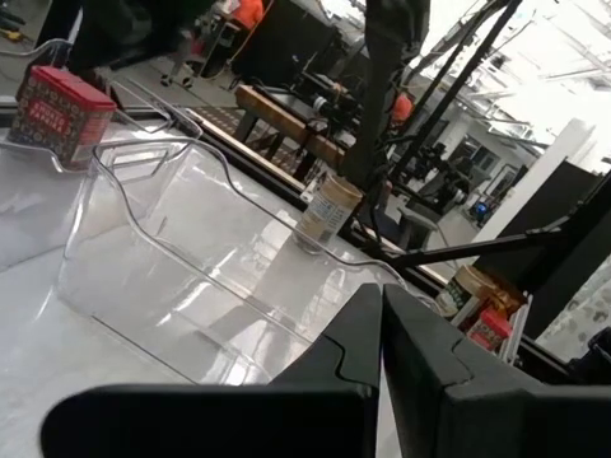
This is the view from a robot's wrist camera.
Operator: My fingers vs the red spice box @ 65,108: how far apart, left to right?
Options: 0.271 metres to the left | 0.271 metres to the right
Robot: 0.271 metres to the left
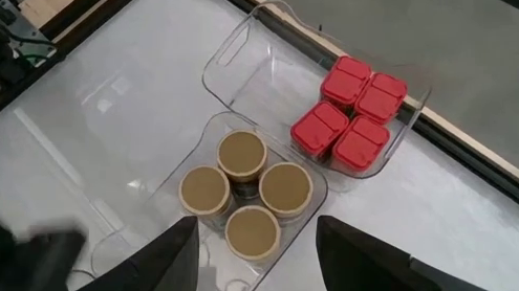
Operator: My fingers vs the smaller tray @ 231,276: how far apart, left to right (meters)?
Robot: 0.007 metres to the left
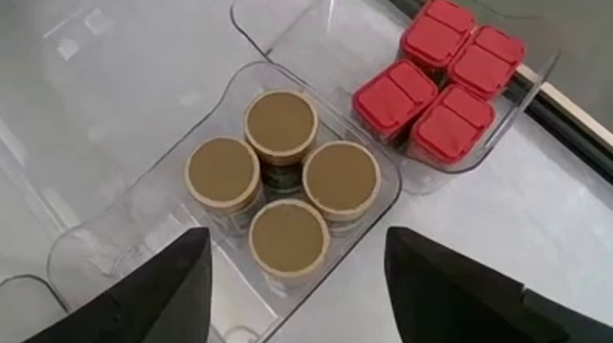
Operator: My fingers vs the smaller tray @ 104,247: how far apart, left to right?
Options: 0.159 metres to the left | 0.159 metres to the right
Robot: 0.159 metres to the left
